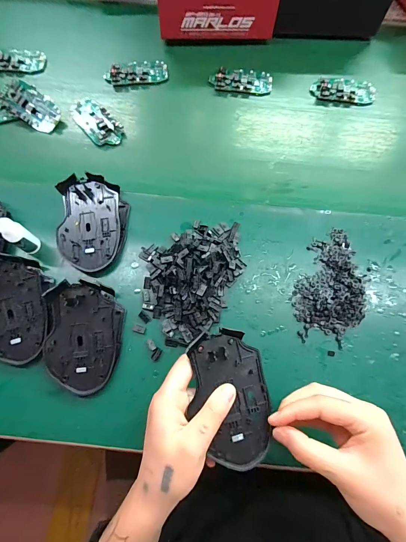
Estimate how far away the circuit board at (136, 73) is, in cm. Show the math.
Edge pixels: (103, 76), (168, 71)
Physical size ≈ 10.3 cm
Size in pixels = √((168 - 103)² + (76 - 71)²) = 65 px
Focal length ≈ 290 px
Distance from the camera = focal length · physical size / size in pixels = 290 · 10.3 / 65 = 46.0 cm
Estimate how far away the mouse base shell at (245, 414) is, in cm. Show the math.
Edge pixels: (229, 329), (229, 469)
Physical size ≈ 12.7 cm
Size in pixels = 469 - 329 = 140 px
Distance from the camera = focal length · physical size / size in pixels = 290 · 12.7 / 140 = 26.3 cm
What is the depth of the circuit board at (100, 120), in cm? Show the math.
Edge pixels: (76, 102), (119, 145)
Physical size ≈ 8.9 cm
Size in pixels = √((119 - 76)² + (145 - 102)²) = 61 px
Distance from the camera = focal length · physical size / size in pixels = 290 · 8.9 / 61 = 42.3 cm
